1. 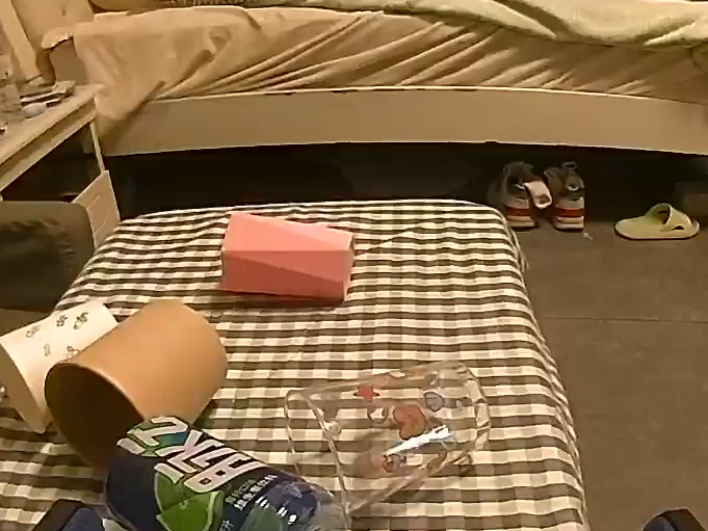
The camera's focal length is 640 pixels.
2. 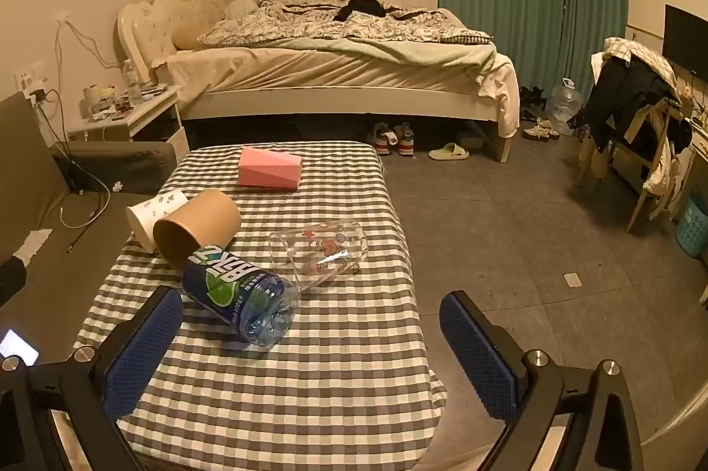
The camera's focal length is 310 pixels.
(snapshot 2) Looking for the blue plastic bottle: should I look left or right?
left
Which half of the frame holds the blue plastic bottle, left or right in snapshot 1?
left
